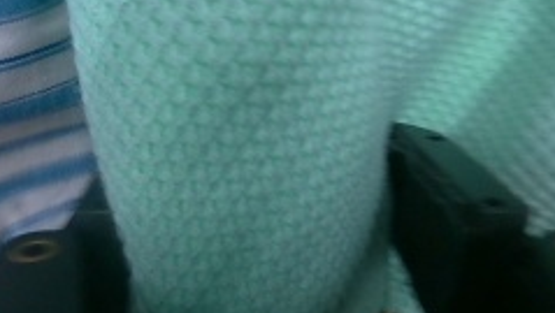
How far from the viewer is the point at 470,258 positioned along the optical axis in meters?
0.08

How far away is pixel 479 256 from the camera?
0.08m

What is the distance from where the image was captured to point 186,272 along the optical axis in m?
0.07

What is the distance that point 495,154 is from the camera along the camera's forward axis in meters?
0.10

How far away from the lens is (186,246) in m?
0.07

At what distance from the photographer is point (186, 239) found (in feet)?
0.24

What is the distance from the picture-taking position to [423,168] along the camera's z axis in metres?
0.09

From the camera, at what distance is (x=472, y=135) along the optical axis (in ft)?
0.34

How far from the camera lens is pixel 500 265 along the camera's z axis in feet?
0.25
